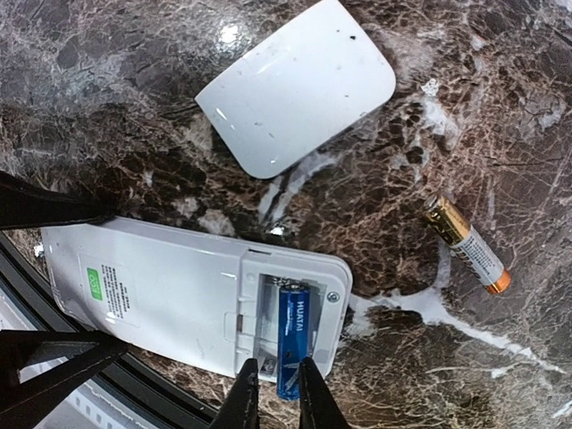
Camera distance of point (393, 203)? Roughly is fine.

4 inches.

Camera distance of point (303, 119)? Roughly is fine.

3 inches.

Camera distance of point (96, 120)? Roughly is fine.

4 inches.

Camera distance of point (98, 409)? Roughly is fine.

7 inches.

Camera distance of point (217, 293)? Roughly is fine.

4 inches.

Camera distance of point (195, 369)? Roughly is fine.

5 inches.

